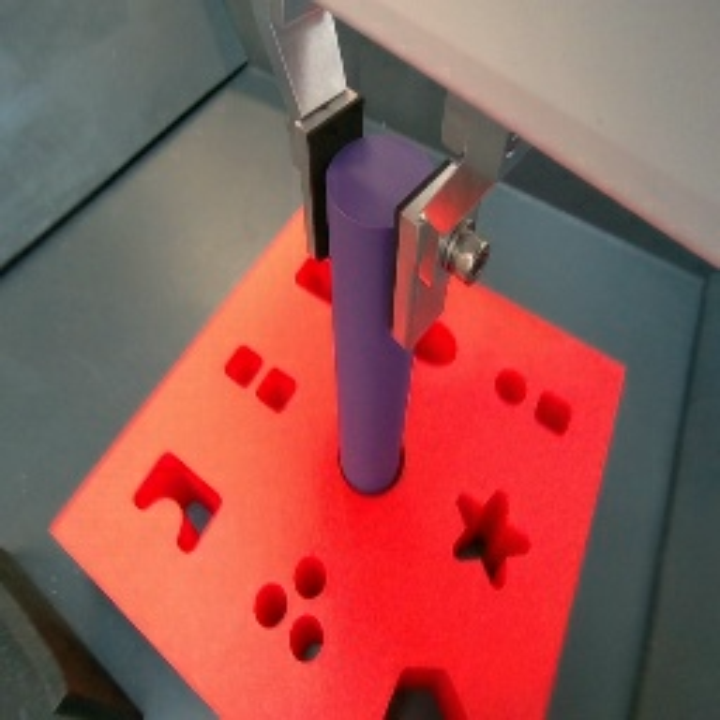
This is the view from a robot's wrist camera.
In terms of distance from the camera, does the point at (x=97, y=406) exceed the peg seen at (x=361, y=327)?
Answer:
yes
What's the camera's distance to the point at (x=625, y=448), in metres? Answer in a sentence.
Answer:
The point at (x=625, y=448) is at a depth of 0.289 m.
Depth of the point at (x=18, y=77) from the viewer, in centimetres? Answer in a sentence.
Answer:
From where the picture was taken, the point at (x=18, y=77) is about 38.2 cm away.
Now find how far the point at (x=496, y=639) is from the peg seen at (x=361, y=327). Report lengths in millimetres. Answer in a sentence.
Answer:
A straight line from the peg seen at (x=361, y=327) to the point at (x=496, y=639) would be 123 mm long.
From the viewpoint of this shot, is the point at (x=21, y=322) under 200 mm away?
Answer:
no
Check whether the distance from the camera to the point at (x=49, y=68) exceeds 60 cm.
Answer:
no
